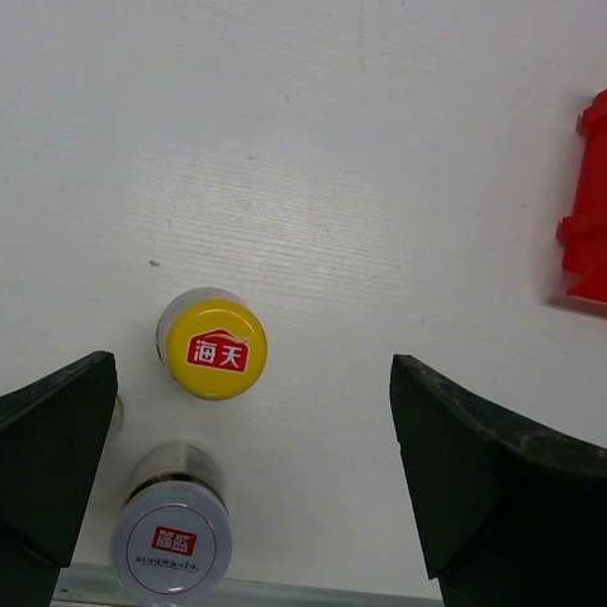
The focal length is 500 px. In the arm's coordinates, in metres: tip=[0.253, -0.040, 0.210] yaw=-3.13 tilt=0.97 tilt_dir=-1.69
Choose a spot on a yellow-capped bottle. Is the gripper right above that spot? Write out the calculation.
Yellow-capped bottle: at (212, 346)
Spot straight below the gripper: (245, 363)
Offset right in the picture ~ -0.011 m
Offset up in the picture ~ 0.006 m
Picture right, in the arm's axes = (cos(yaw), sin(yaw)) = (cos(-3.13), sin(-3.13)) = (-1.000, -0.012)
Picture up, in the arm's axes = (-sin(yaw), cos(yaw)) = (0.012, -1.000)
Move = offset right * picture right + offset up * picture up = -0.011 * (-1.000, -0.012) + 0.006 * (0.012, -1.000) = (0.011, -0.006) m
Goal = tip + move = (0.253, -0.040) + (0.011, -0.006) = (0.264, -0.046) m
Distance to move = sqrt(0.011**2 + (-0.006)**2) = 0.013 m
Lined up (within 0.02 m)? 0.013 < 0.02, so yes
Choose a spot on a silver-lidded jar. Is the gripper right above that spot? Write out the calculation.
Silver-lidded jar: at (172, 545)
Spot straight below the gripper: (245, 363)
Offset right in the picture ~ -0.024 m
Offset up in the picture ~ -0.092 m
Picture right, in the arm's axes = (cos(yaw), sin(yaw)) = (cos(-3.13), sin(-3.13)) = (-1.000, -0.012)
Picture up, in the arm's axes = (-sin(yaw), cos(yaw)) = (0.012, -1.000)
Move = offset right * picture right + offset up * picture up = -0.024 * (-1.000, -0.012) + (-0.092) * (0.012, -1.000) = (0.023, 0.092) m
Goal = tip + move = (0.253, -0.040) + (0.023, 0.092) = (0.276, 0.052) m
Distance to move = sqrt(0.023**2 + 0.092**2) = 0.095 m
Lined up (within 0.02 m)? 0.095 >= 0.02, so no
